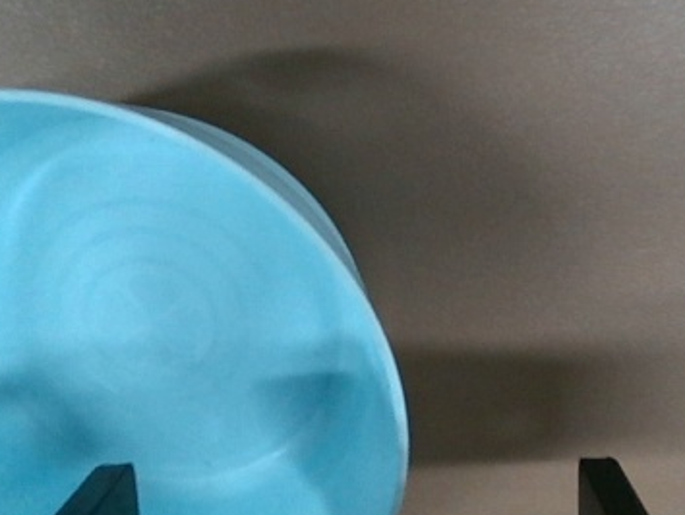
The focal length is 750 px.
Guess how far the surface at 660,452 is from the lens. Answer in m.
approx. 0.174 meters
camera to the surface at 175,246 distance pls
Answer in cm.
approx. 16.9 centimeters
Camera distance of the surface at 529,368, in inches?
approx. 6.7 inches
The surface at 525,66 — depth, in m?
approx. 0.145 meters
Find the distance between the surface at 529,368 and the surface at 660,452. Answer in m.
approx. 0.039 meters
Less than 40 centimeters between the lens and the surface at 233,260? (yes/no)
yes
